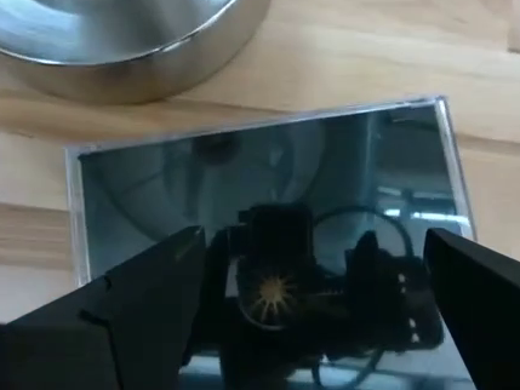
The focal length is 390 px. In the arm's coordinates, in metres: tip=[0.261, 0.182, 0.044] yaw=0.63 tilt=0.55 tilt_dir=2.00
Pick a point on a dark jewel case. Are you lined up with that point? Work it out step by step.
Dark jewel case: pixel (268, 214)
Going straight down, the gripper lands at: (296, 247)
Offset right in the image: about -0.011 m
Offset up in the image: about 0.013 m
Image right, in the arm's axes = (cos(yaw), sin(yaw)) = (cos(0.63), sin(0.63)) = (0.808, 0.589)
Image up, in the arm's axes = (-sin(yaw), cos(yaw)) = (-0.589, 0.808)
Move = offset right * image right + offset up * image up = -0.011 * (0.808, 0.589) + 0.013 * (-0.589, 0.808) = (-0.017, 0.004) m
Goal = tip + move = (0.261, 0.182) + (-0.017, 0.004) = (0.244, 0.186) m
Distance to move = sqrt((-0.017)^2 + 0.004^2) = 0.017 m
Lined up (within 0.02 m)? 0.017 < 0.02, so yes
